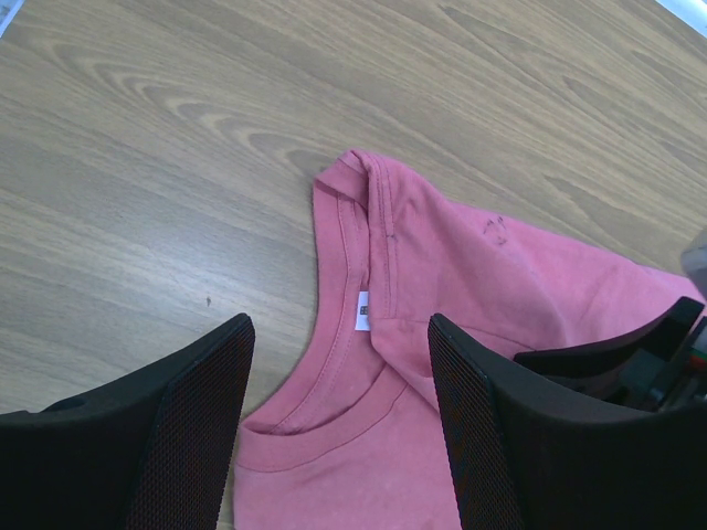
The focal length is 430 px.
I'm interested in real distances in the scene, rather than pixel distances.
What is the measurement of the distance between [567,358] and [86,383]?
0.274m

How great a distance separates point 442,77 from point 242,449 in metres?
0.291

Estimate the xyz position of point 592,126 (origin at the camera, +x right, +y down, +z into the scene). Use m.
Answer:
(0.202, -0.124, 0.367)

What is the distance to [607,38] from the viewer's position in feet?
1.270

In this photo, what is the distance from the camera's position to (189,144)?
263 millimetres

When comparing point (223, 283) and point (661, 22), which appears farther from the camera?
point (661, 22)

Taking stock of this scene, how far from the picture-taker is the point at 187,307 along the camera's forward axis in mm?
250

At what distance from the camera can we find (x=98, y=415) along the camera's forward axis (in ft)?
0.215

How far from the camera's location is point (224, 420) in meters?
0.118

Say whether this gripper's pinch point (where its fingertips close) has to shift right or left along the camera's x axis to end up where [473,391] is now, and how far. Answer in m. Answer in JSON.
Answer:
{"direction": "right", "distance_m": 0.031}

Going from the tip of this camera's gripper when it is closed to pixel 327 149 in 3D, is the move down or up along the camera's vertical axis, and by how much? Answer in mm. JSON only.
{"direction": "up", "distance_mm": 98}

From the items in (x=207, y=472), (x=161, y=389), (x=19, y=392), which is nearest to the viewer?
(x=161, y=389)

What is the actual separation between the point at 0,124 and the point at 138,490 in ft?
0.832

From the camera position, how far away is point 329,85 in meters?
0.296

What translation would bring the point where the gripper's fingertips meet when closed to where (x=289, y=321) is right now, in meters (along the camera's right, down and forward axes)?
(-0.035, 0.015, 0.118)

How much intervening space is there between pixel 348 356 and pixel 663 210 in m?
0.317

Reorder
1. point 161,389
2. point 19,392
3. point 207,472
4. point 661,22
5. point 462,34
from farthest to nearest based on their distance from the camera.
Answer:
point 661,22 > point 462,34 > point 19,392 > point 207,472 > point 161,389

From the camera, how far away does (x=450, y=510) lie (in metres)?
0.281

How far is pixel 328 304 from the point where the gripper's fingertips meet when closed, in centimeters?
12.2

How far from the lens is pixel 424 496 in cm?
27.6

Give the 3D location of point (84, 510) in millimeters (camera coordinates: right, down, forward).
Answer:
(-40, 35, 63)

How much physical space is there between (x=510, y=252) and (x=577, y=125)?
14.9 cm

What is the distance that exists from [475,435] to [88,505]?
7.2cm

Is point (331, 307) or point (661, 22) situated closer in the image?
point (331, 307)

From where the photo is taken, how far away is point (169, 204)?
0.254m

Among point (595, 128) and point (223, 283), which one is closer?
point (223, 283)

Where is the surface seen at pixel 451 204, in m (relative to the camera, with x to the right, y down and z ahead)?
(0.062, -0.043, 0.283)
